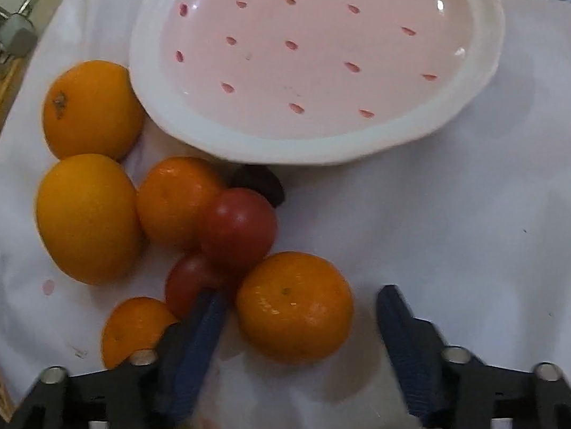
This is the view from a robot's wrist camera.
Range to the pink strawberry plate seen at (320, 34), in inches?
6.3
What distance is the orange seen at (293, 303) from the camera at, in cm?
10.6
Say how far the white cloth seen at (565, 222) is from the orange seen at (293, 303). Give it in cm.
11.8
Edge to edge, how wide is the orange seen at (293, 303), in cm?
4.1
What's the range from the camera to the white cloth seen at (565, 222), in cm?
10.6
